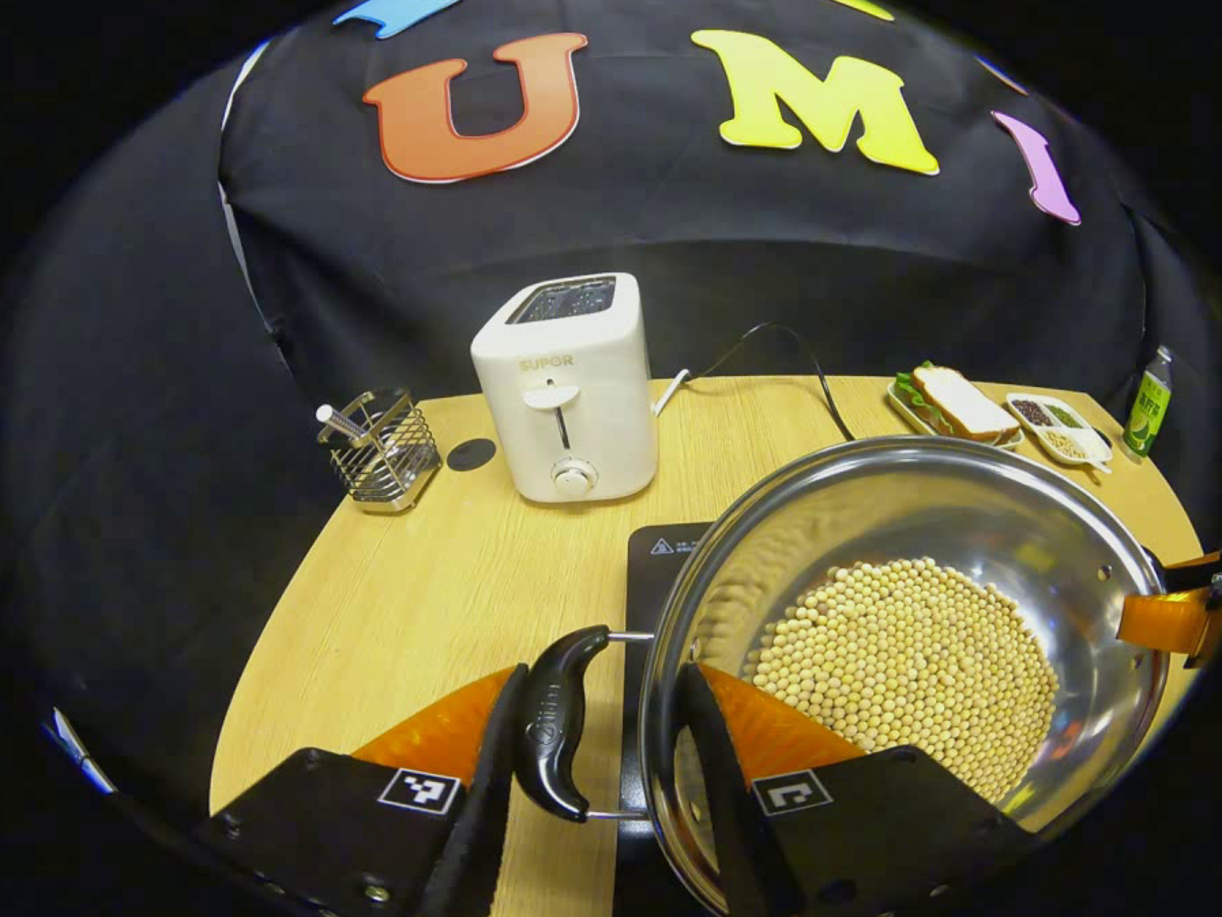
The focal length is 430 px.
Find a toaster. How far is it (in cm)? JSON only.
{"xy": [560, 345], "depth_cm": 23.6}
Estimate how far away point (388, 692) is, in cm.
20.9
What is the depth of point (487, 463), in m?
0.382
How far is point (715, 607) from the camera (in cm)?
15.5
